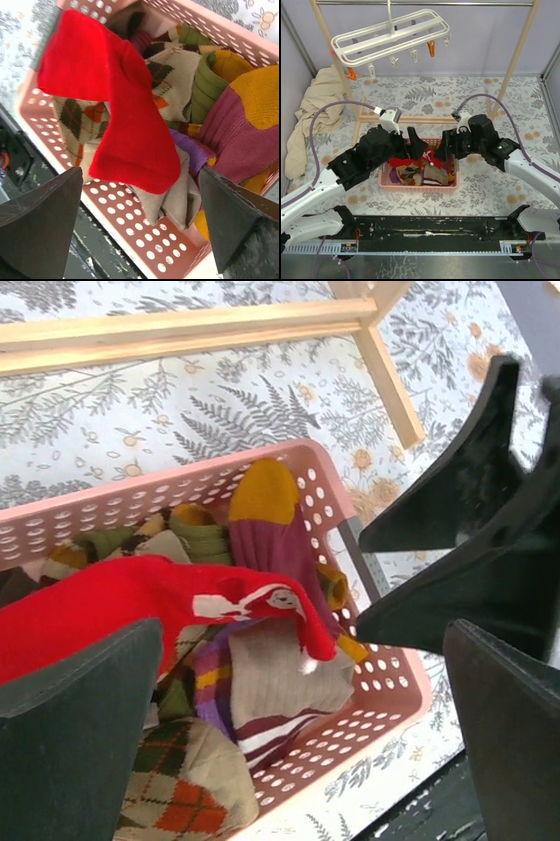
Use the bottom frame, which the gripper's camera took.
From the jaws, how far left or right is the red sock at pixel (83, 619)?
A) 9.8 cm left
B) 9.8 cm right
A
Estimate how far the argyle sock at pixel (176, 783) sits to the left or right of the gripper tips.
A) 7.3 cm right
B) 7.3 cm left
B
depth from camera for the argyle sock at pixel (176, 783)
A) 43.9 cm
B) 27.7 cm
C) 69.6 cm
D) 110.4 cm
B
